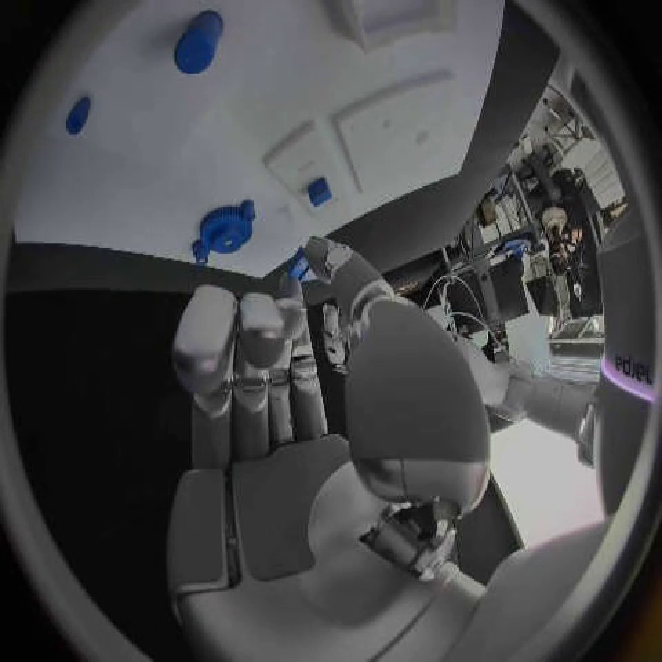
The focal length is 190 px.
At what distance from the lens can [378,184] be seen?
20.9 centimetres

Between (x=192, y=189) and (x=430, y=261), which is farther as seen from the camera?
(x=430, y=261)

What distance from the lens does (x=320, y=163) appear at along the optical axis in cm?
15.5

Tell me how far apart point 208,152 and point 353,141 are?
0.126m

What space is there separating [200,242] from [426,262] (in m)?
1.312

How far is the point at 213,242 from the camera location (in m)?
0.172

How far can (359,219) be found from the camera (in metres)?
0.289

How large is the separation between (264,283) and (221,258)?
0.526 feet

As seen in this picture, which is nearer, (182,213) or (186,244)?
(182,213)

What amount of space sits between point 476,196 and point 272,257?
434 millimetres

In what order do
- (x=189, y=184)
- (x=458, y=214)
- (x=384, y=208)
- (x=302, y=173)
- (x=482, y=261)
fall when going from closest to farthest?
1. (x=189, y=184)
2. (x=302, y=173)
3. (x=384, y=208)
4. (x=458, y=214)
5. (x=482, y=261)

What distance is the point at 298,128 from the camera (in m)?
0.115

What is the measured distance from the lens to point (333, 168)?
0.166 m

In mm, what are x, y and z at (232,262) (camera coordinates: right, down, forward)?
(-147, -86, 264)

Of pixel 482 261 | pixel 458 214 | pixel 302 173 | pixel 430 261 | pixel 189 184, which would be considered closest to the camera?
pixel 189 184

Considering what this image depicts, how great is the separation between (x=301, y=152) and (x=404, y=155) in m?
0.120

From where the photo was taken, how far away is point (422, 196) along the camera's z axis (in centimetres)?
26.0

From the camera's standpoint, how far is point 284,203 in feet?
0.636

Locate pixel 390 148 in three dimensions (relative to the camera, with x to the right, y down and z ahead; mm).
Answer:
(69, -154, 152)

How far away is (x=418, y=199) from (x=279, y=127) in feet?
0.849

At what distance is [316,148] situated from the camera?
137 millimetres

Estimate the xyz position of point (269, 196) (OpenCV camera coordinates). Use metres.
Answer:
(-0.060, -0.115, 0.175)

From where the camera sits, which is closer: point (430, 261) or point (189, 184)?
point (189, 184)
